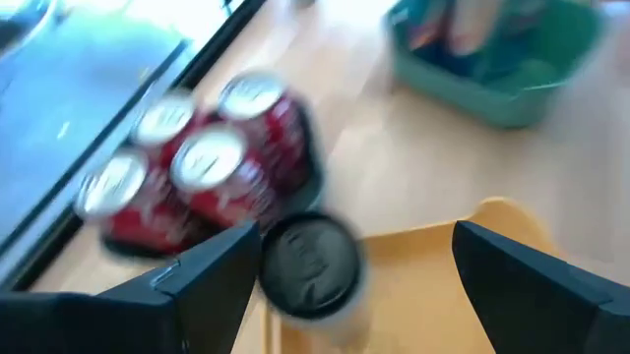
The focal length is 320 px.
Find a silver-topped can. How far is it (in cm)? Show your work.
Pixel: (220, 178)
Endpoints: (188, 204), (261, 160)
Size in pixels = sqrt((261 - 188)^2 + (204 - 160)^2) = 85 px
True size ≈ 6.4 cm
Depth = focal length * true size / size in pixels = 320 * 6.4 / 85 = 24.1 cm
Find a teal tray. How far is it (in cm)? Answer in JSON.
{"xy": [508, 101], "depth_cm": 31.8}
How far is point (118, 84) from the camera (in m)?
1.857
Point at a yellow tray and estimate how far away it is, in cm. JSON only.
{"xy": [425, 321], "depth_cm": 27.5}
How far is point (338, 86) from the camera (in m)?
0.432
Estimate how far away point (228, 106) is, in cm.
26.3
